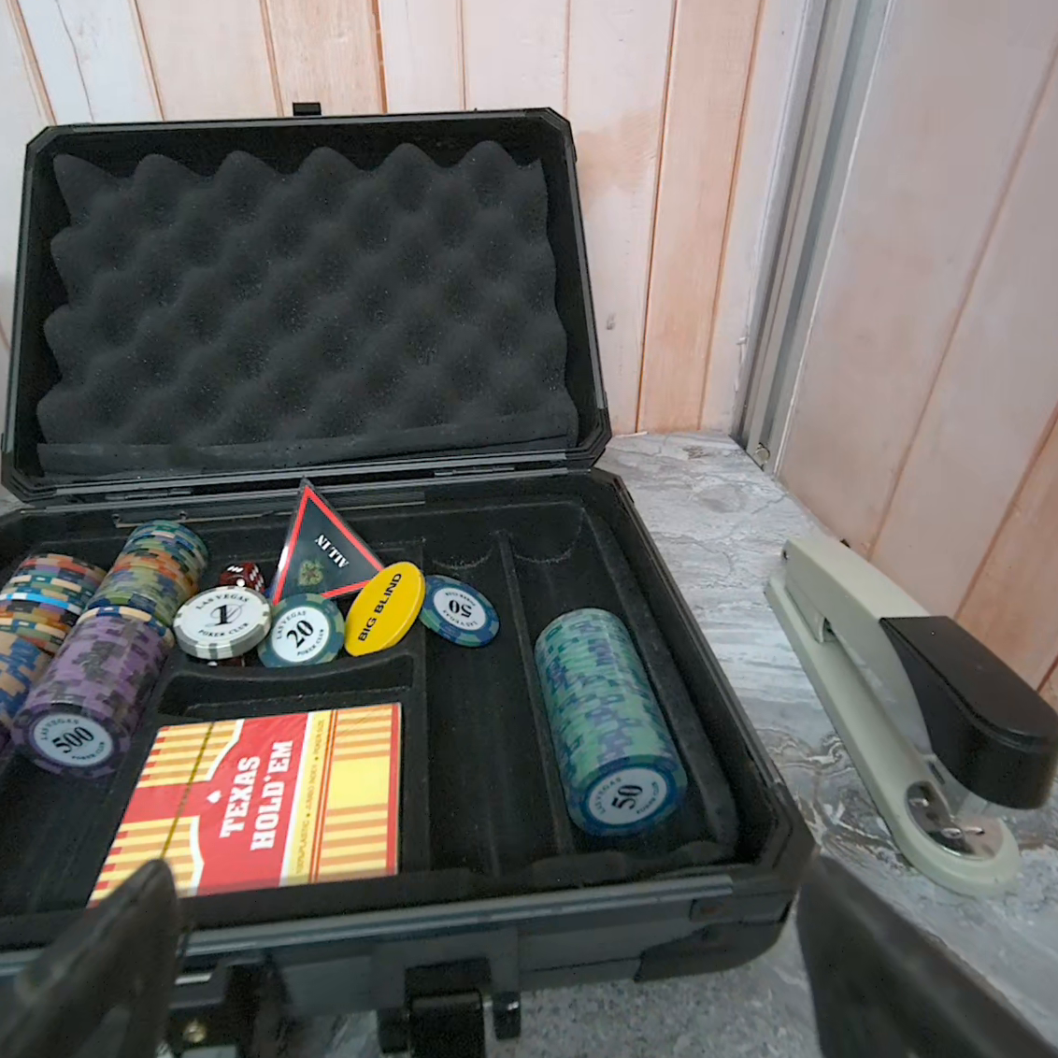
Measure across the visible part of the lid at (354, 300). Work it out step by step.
Actual size ≈ 33.0 cm
Edge pixels: (15, 315), (589, 290)
Size in the image = √((589 - 15)² + (315 - 290)²) = 575 px
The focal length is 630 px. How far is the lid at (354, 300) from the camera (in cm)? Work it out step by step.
Distance from the camera = focal length · actual size / size in the image = 630 · 33.0 / 575 = 36.2 cm
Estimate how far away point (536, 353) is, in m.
0.376
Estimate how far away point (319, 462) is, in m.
0.353
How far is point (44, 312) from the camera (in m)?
0.366
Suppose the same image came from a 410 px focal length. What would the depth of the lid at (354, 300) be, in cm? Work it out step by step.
Distance from the camera = focal length · actual size / size in the image = 410 · 33.0 / 575 = 23.5 cm
